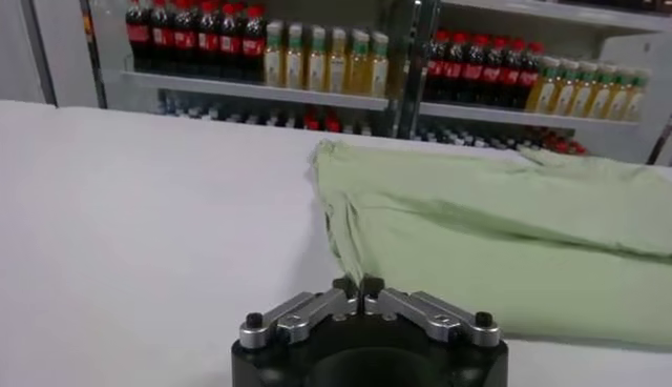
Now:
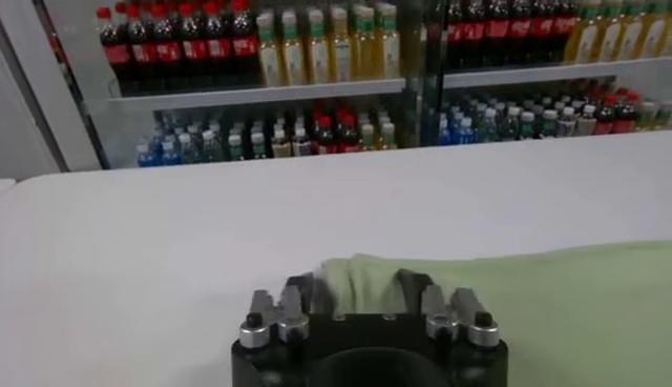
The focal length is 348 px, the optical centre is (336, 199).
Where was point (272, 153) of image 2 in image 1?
hidden
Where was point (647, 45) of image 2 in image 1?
[594, 108]
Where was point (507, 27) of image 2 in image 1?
[480, 72]
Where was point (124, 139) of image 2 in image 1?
[128, 110]
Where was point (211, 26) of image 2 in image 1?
[226, 25]
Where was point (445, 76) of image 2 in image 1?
[422, 103]
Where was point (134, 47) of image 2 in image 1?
[155, 30]
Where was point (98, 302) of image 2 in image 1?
[122, 179]
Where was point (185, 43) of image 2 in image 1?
[200, 35]
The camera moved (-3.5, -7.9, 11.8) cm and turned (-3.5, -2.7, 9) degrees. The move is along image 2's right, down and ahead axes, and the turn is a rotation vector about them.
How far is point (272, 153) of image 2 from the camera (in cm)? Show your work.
In image 1: hidden, so can't triangulate
Depth ≈ 117.2 cm
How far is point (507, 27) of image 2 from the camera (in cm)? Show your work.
In image 1: (480, 72)
Lens distortion: small
Corrected for the turn = (480, 72) rotated by (3.5, 2.7, -9) degrees = (479, 21)
Parallax in x = 479 − 507 = -28 px
Pixels from centre = 479 − 336 = 143 px
Depth = (focal length × move right − pixels from centre × move ahead) ÷ parallax = (348 × (-3.5) − 143 × 11.8) ÷ (-28) = (-1218 − 1687.4) ÷ (-28) = -2905.4 ÷ (-28) = 103.8 cm
